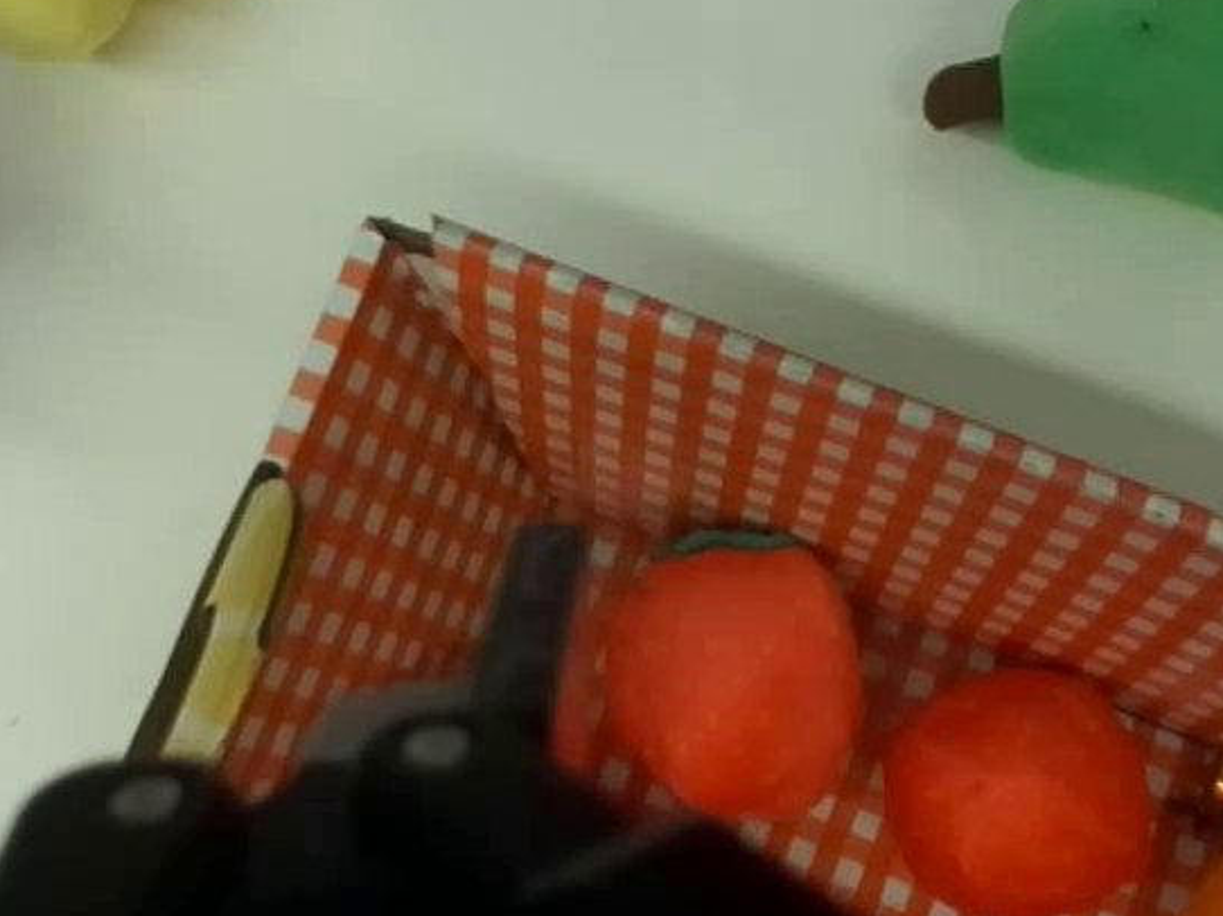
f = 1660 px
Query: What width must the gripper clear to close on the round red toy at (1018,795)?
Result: ~48 millimetres.
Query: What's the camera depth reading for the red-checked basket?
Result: ~315 millimetres.
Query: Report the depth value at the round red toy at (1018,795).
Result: ~300 millimetres.
